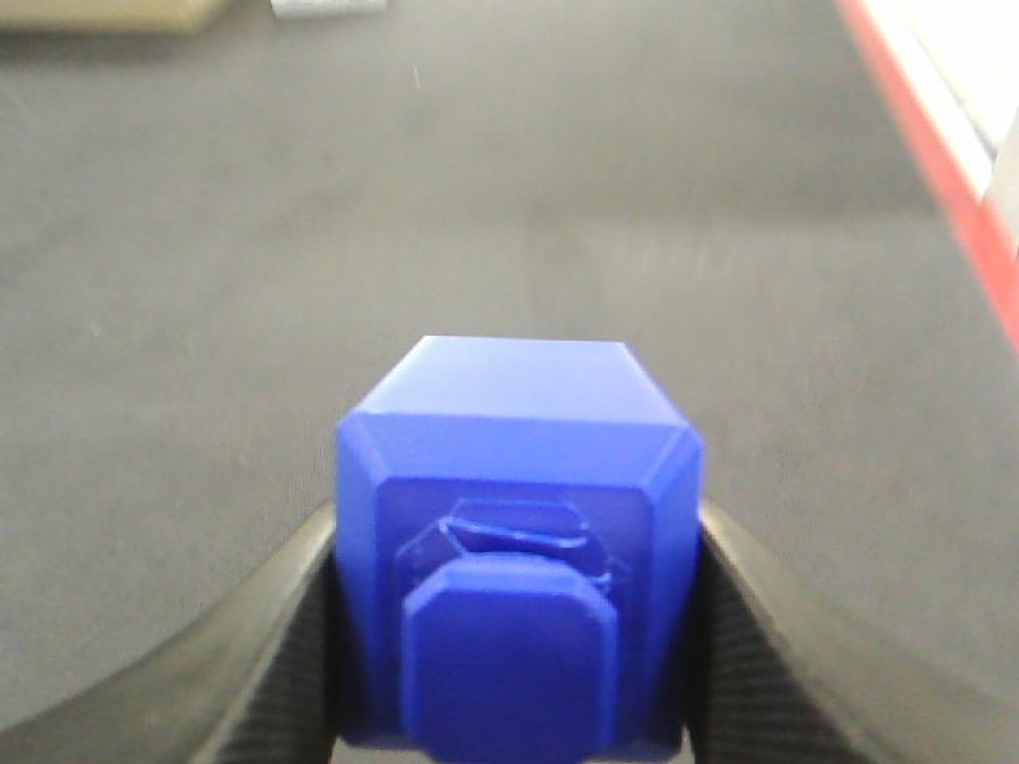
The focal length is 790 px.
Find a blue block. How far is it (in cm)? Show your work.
Pixel: (518, 476)
Endpoints: (336, 547), (695, 554)
Size in the image = √((695 - 336)² + (554 - 547)²) = 359 px
Real size ≈ 4.7 cm
Distance = focal length × real size / size in the image = 790 × 4.7 / 359 = 10.3 cm
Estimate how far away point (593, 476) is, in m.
0.095
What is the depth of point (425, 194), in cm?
66.2
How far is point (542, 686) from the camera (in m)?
0.093
